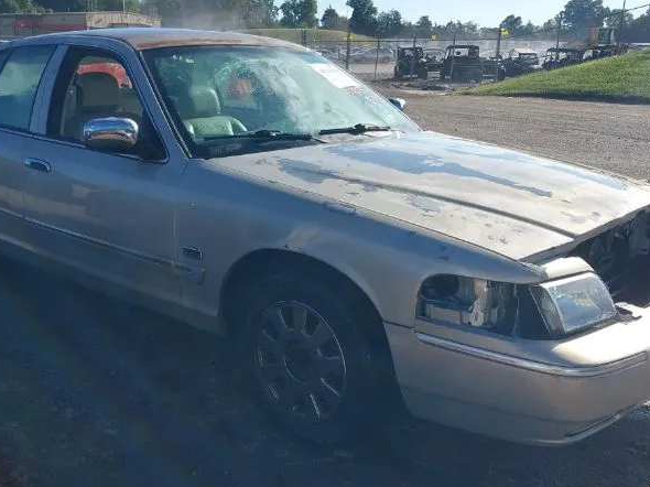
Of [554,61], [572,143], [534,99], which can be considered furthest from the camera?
[554,61]

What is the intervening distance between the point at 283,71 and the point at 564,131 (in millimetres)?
10437

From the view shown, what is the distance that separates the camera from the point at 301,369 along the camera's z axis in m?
3.09

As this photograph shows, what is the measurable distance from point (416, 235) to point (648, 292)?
3.73 feet

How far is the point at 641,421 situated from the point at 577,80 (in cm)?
2154

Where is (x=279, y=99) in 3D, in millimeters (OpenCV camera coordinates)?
(-239, -750, 4006)

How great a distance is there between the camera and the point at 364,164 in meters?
3.40

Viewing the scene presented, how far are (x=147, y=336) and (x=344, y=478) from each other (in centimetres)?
173

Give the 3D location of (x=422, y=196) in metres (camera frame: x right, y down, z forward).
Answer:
(0.38, -0.18, 3.02)

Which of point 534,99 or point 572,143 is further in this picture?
point 534,99

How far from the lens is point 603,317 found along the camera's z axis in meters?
2.71

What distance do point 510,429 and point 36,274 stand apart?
3664 mm

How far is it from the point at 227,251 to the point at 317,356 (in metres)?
0.59

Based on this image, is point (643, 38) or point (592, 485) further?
point (643, 38)

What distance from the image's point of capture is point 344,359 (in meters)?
2.91

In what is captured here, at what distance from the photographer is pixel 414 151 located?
147 inches

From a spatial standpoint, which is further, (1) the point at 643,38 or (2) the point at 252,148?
(1) the point at 643,38

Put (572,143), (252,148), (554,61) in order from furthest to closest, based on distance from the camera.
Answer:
(554,61)
(572,143)
(252,148)

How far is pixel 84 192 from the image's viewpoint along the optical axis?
379cm

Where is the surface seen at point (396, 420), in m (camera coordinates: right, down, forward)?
(0.31, 0.78, 3.41)

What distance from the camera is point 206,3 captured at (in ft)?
163

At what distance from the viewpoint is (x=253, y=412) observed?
11.4ft

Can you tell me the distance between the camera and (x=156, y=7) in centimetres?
5804
